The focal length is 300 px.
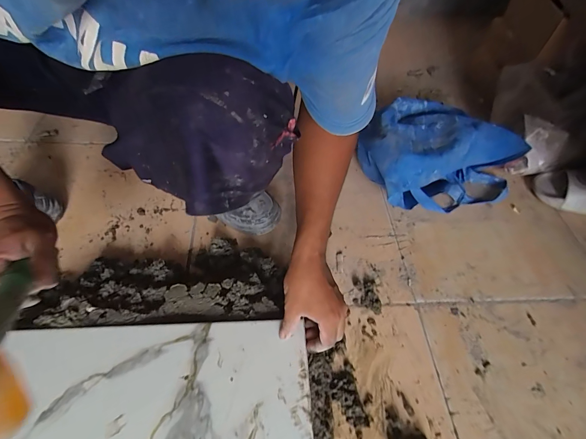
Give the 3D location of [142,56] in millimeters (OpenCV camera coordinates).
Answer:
(-111, -120, 223)

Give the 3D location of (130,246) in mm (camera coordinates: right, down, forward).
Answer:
(-297, 49, 550)

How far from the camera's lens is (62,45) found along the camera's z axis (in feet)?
0.897

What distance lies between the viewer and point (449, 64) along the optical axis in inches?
42.15

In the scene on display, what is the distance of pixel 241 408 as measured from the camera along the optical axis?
1.192 feet

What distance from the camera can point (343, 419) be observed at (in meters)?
0.419

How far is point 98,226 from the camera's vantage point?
1.872 ft

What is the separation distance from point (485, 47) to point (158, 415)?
4.014 feet

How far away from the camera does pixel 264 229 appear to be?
562mm

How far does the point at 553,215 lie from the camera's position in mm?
690

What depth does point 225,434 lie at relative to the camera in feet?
1.138

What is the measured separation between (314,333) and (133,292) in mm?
273

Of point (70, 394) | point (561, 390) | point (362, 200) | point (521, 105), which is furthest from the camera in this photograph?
point (521, 105)

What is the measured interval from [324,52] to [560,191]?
75.2cm

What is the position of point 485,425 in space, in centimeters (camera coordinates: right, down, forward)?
(27.6, 29.5, 43.2)

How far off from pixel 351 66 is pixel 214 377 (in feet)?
1.259

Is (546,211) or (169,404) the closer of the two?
(169,404)

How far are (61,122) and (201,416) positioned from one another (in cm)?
73.7

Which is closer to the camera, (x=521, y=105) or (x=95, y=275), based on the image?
(x=95, y=275)

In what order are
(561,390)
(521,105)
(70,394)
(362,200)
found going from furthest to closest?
(521,105) > (362,200) > (561,390) > (70,394)

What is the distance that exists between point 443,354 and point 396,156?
1.165 ft

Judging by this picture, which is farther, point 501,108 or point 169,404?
point 501,108

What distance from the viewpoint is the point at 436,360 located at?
47.7cm
